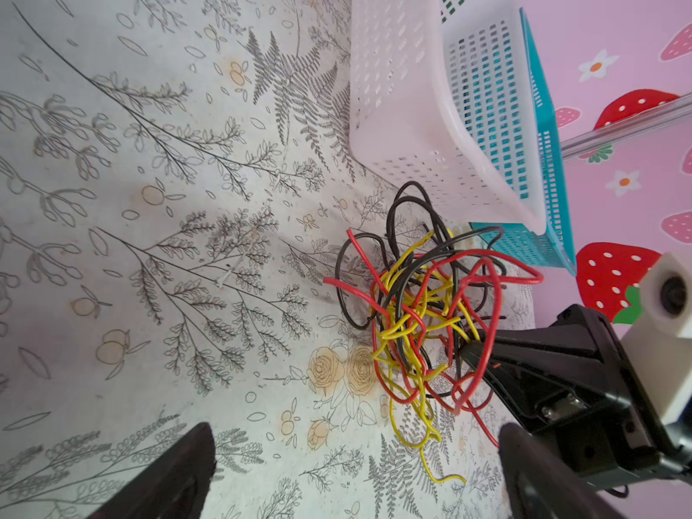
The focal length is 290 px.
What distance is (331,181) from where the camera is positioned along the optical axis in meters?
0.24

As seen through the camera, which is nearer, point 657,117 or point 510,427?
point 510,427

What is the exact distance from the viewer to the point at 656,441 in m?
0.14

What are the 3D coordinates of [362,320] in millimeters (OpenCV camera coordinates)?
(14, 48, 238)

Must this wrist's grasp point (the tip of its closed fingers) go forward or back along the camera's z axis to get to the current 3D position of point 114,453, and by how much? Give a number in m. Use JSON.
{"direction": "forward", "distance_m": 0.029}

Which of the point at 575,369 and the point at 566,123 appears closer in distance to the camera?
the point at 575,369

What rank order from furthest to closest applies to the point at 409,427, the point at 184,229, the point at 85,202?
the point at 409,427, the point at 184,229, the point at 85,202

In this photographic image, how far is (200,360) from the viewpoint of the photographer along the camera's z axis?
5.88 inches

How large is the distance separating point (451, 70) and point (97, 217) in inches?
18.07

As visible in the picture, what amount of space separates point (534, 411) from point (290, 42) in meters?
0.30

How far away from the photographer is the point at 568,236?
20.46 inches

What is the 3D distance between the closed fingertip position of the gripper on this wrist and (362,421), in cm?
14.4

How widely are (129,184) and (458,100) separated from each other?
41.1 centimetres

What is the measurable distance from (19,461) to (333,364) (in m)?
0.15

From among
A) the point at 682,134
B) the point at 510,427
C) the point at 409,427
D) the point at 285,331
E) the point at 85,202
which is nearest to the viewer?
the point at 510,427

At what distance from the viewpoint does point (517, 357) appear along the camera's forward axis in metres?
0.17

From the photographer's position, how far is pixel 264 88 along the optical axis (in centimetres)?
20.6

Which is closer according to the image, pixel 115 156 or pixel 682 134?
pixel 115 156

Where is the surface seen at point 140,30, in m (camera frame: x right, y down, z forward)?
(-0.103, -0.108, 0.157)

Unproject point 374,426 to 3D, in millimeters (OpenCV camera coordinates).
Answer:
(23, 126, 229)

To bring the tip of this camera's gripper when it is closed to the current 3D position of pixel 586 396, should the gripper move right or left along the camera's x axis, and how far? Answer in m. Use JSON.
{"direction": "right", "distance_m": 0.136}

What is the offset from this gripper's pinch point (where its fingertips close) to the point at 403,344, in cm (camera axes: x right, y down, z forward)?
(3.5, -0.2, 10.0)

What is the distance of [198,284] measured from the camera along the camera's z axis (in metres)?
0.15

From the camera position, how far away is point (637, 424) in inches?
5.89

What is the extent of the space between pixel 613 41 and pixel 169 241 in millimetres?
784

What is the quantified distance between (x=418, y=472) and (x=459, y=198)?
24.6 cm

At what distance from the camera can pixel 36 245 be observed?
0.12 meters
